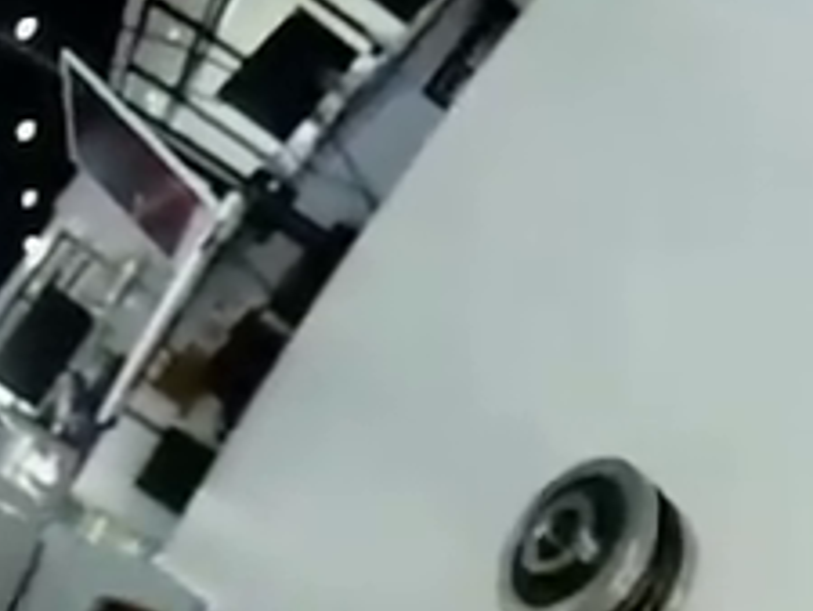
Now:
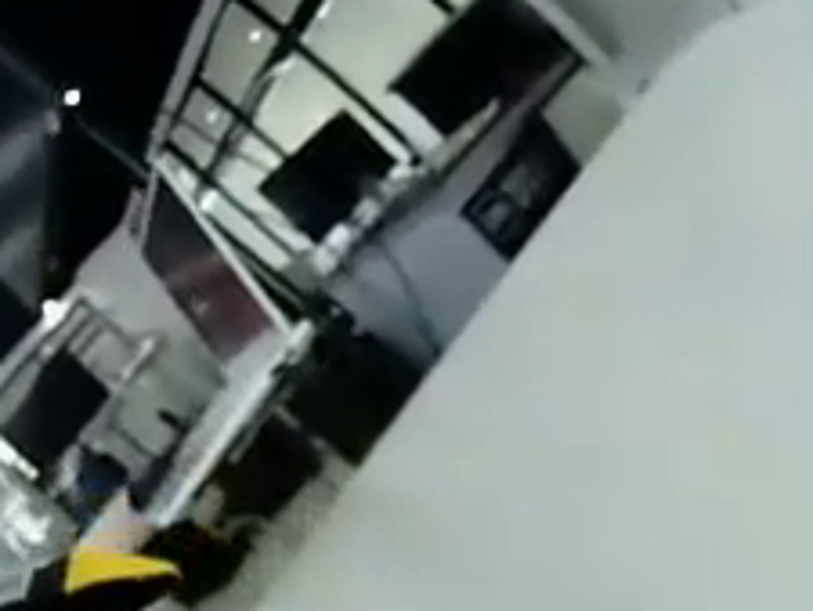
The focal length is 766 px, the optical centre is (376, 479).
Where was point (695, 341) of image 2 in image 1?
[613, 128]
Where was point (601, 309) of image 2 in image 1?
[525, 126]
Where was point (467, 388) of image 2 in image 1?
[400, 235]
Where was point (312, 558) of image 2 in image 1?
[249, 430]
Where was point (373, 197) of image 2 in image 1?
[336, 90]
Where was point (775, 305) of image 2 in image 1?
[696, 74]
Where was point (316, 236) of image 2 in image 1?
[282, 136]
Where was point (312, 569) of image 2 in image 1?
[247, 442]
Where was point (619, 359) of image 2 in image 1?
[538, 166]
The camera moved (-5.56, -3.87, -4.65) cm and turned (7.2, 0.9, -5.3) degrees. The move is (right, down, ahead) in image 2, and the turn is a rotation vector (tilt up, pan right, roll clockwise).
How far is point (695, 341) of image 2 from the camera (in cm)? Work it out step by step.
Match in image 1: (613, 128)
Lens distortion: too large to triangulate
Depth: about 39.4 cm
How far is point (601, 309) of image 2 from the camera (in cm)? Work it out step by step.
Match in image 1: (525, 126)
Lens distortion: too large to triangulate
Depth: about 53.3 cm
